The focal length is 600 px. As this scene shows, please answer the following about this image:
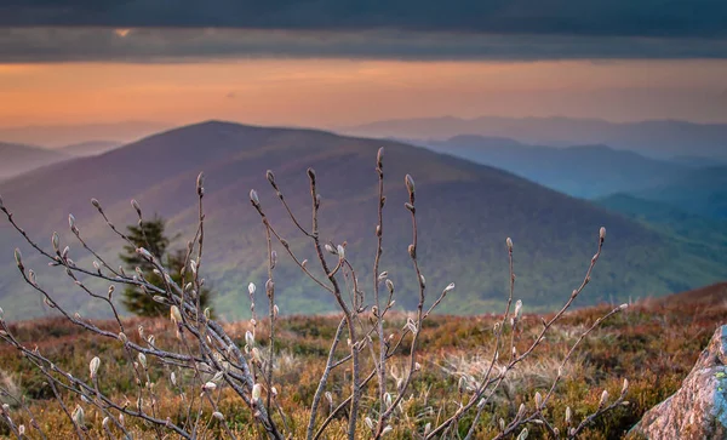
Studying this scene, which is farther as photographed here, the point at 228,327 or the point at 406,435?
the point at 228,327

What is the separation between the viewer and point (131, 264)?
2828cm

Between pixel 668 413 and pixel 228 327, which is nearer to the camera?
pixel 668 413

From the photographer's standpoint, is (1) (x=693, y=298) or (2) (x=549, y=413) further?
(1) (x=693, y=298)

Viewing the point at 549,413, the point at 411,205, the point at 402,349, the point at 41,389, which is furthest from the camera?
the point at 402,349

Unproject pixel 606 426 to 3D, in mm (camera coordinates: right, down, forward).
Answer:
(2131, 1807, 5258)

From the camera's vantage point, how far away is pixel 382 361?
2781 millimetres

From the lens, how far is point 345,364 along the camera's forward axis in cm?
771

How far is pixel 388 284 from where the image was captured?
271 cm

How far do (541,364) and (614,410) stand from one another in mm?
1629

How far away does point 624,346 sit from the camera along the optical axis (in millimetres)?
8562

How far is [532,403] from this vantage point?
5934mm

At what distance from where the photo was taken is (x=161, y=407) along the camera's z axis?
19.1 feet

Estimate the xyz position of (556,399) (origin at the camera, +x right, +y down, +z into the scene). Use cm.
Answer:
(186, 173, 577)

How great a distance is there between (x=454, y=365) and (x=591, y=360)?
78.0 inches

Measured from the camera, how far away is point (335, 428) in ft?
15.7

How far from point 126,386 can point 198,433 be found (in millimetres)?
3419

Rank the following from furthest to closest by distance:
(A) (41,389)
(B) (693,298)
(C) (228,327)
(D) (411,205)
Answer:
(B) (693,298)
(C) (228,327)
(A) (41,389)
(D) (411,205)

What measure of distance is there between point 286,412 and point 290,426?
459 mm

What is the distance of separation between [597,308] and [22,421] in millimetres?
10535

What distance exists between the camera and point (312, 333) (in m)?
12.1

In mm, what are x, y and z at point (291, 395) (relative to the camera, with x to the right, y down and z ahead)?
(-740, 1804, 6156)

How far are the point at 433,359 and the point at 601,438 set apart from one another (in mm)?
3036
